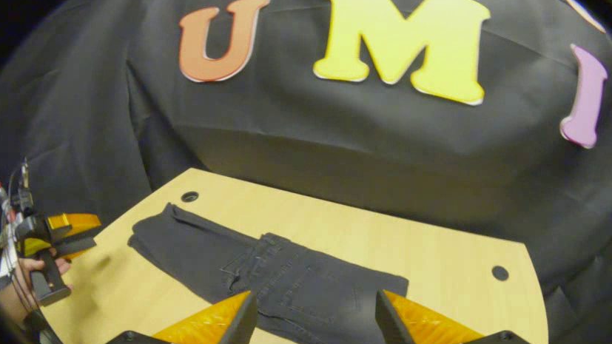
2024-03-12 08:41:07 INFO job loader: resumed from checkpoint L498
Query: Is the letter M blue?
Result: No, the letter M is yellow.
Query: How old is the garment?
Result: The photo can't show how old the garment is.
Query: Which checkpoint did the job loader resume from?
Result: The job loader resumed from checkpoint L498.
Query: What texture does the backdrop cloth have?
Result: The backdrop cloth looks wrinkled, with visible folds and creases.
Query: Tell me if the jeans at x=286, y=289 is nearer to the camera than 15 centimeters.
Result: No
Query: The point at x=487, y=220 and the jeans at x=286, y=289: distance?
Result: About 53.4 centimeters
